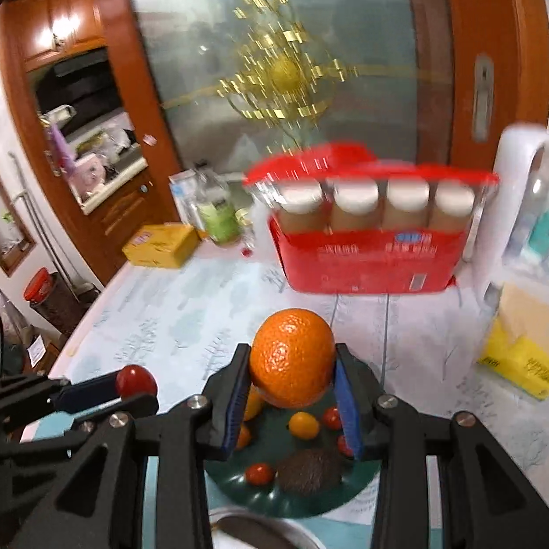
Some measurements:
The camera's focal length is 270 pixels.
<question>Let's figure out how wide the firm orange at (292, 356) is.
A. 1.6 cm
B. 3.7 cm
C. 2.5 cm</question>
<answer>B. 3.7 cm</answer>
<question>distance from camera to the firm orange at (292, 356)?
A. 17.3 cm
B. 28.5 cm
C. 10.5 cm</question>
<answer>C. 10.5 cm</answer>
